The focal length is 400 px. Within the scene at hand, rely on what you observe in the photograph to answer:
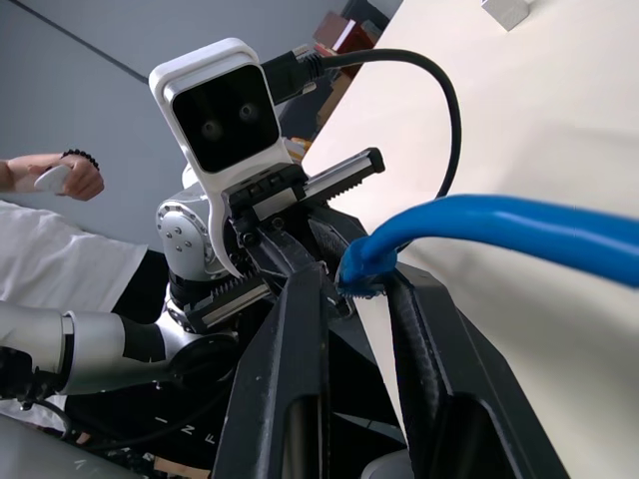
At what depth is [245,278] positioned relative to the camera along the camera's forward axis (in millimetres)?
215

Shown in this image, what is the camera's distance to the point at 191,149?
0.515 feet

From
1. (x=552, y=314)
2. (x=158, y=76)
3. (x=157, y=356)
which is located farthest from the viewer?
(x=157, y=356)

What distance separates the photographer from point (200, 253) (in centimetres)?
25.0

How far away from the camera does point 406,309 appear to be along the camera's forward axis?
0.074m

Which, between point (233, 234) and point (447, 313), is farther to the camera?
point (233, 234)

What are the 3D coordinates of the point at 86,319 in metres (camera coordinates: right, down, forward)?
(-0.174, 0.060, 0.294)

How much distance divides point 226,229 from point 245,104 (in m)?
0.055

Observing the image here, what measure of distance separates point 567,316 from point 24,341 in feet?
1.088

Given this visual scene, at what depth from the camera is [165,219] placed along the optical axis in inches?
9.75

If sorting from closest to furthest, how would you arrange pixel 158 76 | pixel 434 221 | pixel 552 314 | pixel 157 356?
pixel 434 221
pixel 158 76
pixel 552 314
pixel 157 356

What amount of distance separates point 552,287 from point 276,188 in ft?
0.513

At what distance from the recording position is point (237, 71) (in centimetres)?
15.0

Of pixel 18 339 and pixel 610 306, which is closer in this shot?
pixel 610 306

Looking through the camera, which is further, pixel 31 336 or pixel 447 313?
pixel 31 336

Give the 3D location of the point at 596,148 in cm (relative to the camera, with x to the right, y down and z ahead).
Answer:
(15.9, -5.2, 22.1)

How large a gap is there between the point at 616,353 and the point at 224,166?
0.190 meters

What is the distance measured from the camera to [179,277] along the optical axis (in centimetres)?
26.7

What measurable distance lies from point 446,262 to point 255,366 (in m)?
0.237

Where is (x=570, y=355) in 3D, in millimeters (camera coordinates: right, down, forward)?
(123, 56, 189)

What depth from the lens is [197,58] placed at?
0.147 m

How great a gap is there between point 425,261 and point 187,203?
0.576 feet

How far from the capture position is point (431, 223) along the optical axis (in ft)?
0.203
